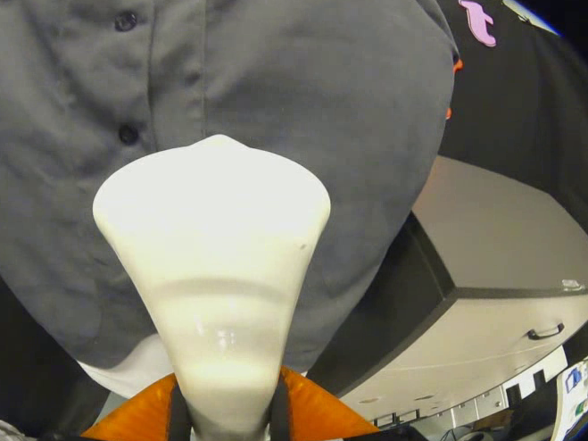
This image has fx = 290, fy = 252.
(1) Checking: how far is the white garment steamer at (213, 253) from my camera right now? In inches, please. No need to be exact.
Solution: Depth: 4 in.
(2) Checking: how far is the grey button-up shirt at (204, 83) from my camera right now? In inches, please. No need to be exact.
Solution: Depth: 6 in.
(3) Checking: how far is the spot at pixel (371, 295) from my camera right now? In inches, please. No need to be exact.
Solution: Depth: 12 in.
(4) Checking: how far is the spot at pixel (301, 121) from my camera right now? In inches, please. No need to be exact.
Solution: Depth: 7 in.
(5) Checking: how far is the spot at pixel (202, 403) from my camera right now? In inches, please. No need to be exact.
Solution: Depth: 4 in.
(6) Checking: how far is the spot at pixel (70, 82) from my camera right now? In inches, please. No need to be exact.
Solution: Depth: 5 in.
